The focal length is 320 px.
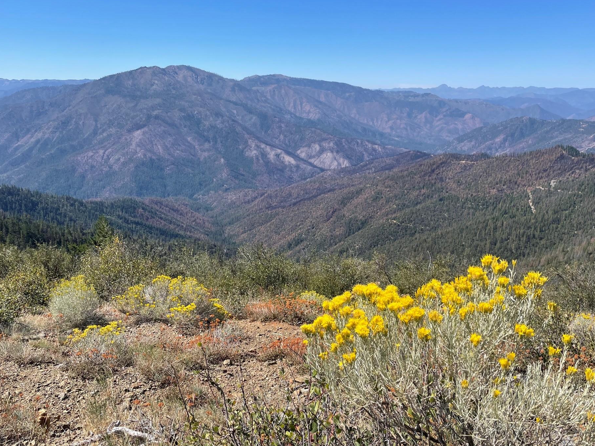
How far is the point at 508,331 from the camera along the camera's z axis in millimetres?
2199

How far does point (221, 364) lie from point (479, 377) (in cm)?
430

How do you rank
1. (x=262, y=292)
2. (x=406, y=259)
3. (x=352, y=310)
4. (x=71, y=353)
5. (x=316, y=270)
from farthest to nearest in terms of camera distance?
(x=406, y=259)
(x=316, y=270)
(x=262, y=292)
(x=71, y=353)
(x=352, y=310)

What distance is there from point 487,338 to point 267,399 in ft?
9.06

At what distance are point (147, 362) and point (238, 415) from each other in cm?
329

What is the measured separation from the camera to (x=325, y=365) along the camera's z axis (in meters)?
2.37

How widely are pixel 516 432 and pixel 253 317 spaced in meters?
7.11

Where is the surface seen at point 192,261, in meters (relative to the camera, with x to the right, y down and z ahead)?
(-7.51, 2.88, 23.52)

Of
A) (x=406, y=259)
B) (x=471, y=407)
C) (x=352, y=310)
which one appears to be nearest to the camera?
(x=471, y=407)

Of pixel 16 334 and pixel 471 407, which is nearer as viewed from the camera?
pixel 471 407

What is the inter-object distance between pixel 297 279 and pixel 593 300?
13467 millimetres

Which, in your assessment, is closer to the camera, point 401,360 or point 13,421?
point 401,360

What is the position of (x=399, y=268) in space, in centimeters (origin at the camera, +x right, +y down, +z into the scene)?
(720, 330, 2271)

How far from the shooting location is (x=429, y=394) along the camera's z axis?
220cm

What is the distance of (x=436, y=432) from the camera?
6.35 ft

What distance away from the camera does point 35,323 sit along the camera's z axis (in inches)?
311

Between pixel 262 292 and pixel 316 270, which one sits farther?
pixel 316 270

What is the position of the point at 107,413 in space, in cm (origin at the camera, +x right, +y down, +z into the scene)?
(-230, 232, 393)

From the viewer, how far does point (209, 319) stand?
7.82 metres

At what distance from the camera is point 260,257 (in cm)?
1777

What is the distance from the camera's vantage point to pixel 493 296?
235 centimetres

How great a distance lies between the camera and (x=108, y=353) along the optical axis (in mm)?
5359

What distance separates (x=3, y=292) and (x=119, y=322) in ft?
13.7
